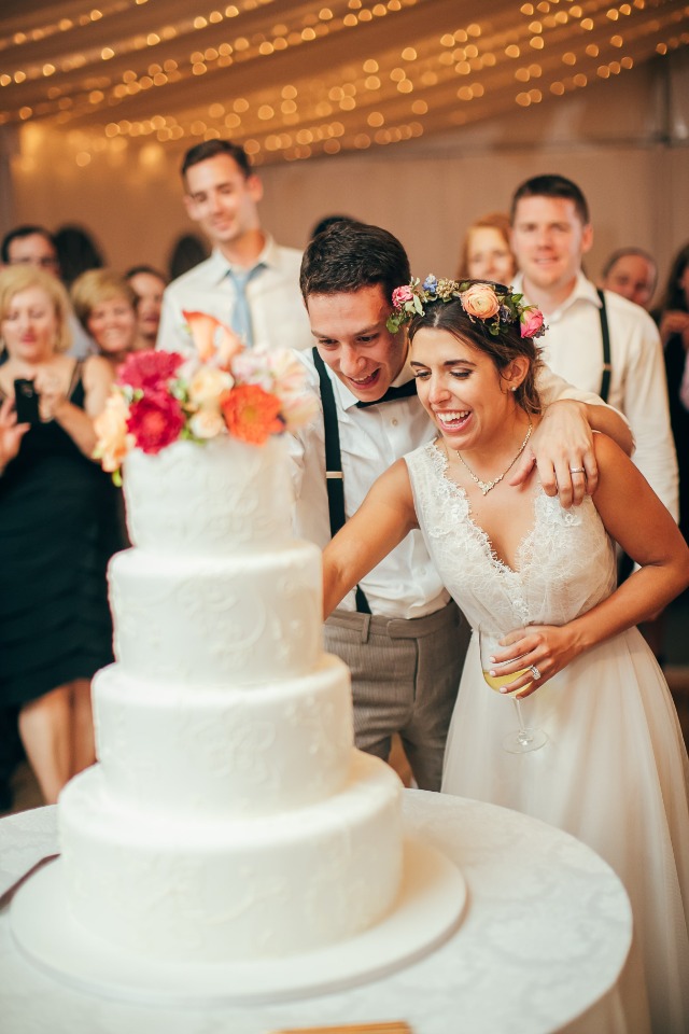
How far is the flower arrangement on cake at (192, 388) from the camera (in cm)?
181.0
